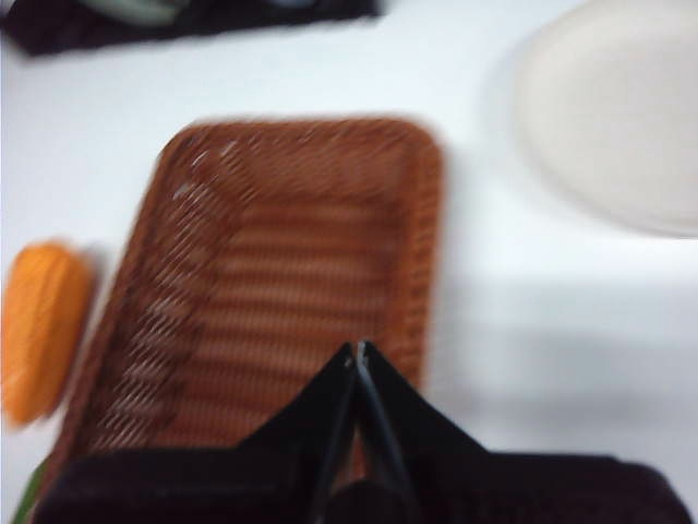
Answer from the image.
sideways move needed to align with the basket at 274,296? Reply in plain English.

Measured left/right from the fingertips, the basket at 274,296 sits 2.4 inches to the left.

Sideways and up-down adjustment to point the claw at the white plate at 611,115? Reply in plain English.

Lining up the fingers on the white plate at 611,115 means moving them 6.7 inches to the right and 1.7 inches up.

what's the forward distance to the white plate at 611,115 from the fingertips along the gripper's axis
Reply in plain English.

The along-axis distance from the fingertips to the white plate at 611,115 works out to 9.6 inches.

How far away along the pointing direction is the basket at 274,296 from the gripper fingertips? Reply in plain English.

For the fingertips to be even with the basket at 274,296, the arm must advance 8.3 inches.

